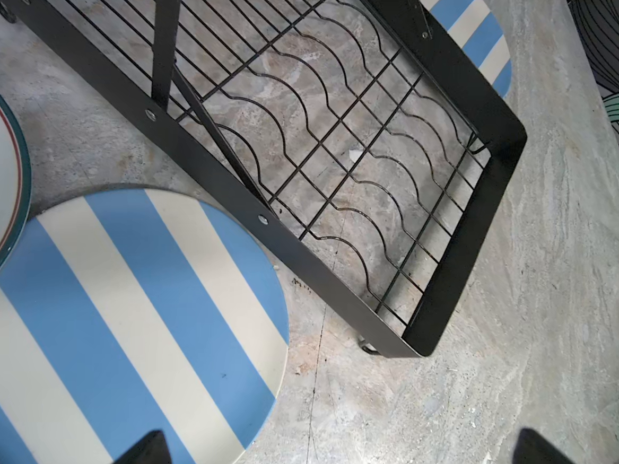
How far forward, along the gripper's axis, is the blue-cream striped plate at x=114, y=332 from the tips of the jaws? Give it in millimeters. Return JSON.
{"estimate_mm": 130}
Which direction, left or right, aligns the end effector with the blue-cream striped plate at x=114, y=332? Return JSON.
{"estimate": "left"}
